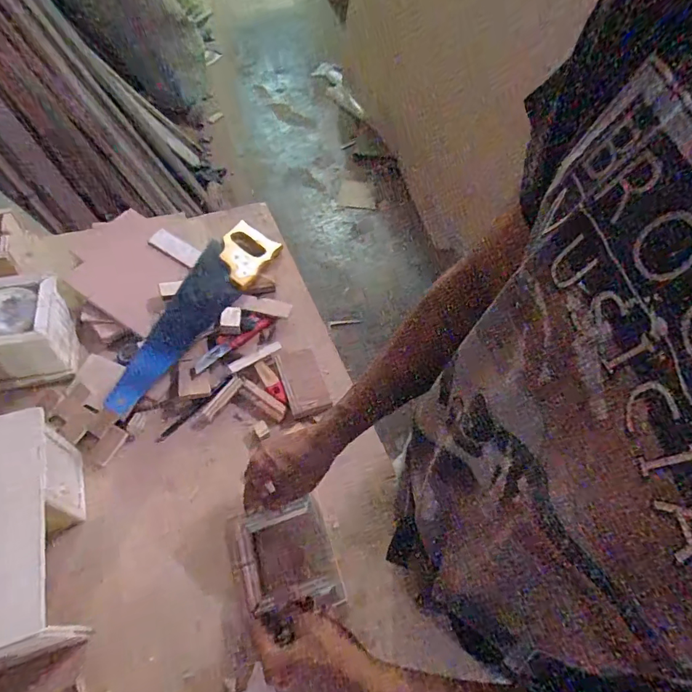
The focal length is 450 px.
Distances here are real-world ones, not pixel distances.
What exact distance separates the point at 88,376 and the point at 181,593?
310mm

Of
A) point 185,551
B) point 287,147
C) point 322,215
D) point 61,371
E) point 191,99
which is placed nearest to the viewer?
point 185,551

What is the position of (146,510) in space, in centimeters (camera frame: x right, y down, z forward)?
(-25.3, 20.8, 57.1)

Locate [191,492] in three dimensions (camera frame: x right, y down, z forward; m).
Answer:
(-0.203, 0.191, 0.591)

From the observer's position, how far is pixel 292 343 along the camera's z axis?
2.285ft

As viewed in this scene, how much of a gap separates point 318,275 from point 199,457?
4.210ft

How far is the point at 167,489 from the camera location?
0.59m

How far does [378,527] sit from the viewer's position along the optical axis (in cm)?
57.9

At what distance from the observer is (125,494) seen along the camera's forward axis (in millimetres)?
576

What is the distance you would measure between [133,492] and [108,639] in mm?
157

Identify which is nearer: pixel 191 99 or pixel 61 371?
pixel 61 371

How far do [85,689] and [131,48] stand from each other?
2.56 metres

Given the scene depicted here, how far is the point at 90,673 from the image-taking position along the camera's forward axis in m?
0.47

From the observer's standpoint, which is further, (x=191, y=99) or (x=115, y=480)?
(x=191, y=99)

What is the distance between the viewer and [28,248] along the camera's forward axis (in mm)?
693

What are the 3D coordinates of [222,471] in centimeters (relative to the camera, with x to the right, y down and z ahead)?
(-16.7, 16.8, 60.7)

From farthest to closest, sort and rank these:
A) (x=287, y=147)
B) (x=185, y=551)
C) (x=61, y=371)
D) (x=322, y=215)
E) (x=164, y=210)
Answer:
1. (x=287, y=147)
2. (x=322, y=215)
3. (x=164, y=210)
4. (x=61, y=371)
5. (x=185, y=551)

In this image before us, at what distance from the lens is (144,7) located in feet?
7.11

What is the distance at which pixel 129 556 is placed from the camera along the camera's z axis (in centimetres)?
54.2

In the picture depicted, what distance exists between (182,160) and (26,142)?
2.803ft

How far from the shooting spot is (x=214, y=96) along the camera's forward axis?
8.087 ft

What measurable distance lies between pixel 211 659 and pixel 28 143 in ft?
4.27

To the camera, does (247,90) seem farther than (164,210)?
Yes
